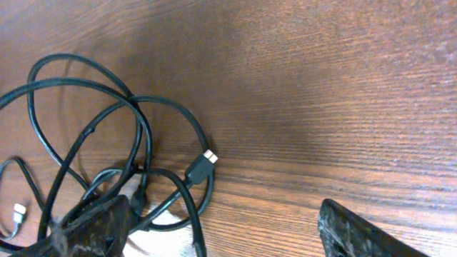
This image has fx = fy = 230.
> Please estimate how far the small plug seen at (x=201, y=168) lies ahead of the gripper tips along its pointing axis. (in mm) Roughly is fine.
76 mm
> Right or left: which way to slide the gripper toward the small plug seen at (x=201, y=168)?
left
